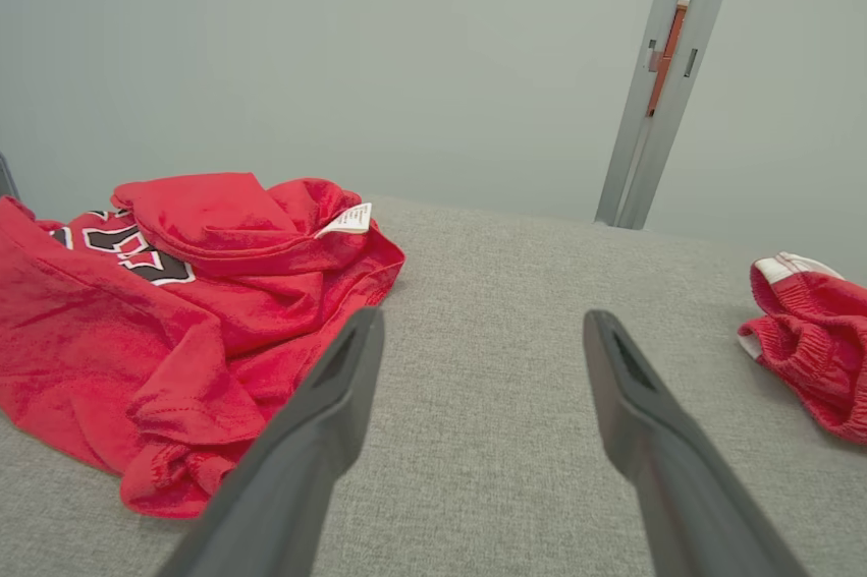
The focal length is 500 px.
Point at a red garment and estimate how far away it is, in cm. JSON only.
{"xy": [148, 318], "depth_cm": 22.3}
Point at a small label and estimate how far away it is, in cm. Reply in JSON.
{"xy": [351, 221], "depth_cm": 28.2}
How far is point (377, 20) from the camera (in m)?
0.646
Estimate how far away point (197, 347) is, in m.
0.208
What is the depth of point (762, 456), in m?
0.237
